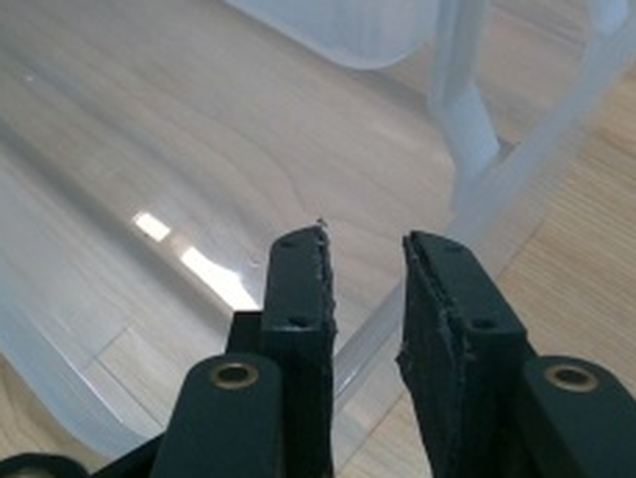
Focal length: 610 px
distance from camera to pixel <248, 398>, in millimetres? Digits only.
66
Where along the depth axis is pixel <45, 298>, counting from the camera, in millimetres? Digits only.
233
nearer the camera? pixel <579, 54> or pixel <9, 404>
pixel <9, 404>
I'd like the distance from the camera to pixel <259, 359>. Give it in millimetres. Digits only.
73
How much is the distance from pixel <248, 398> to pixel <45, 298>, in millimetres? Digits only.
193
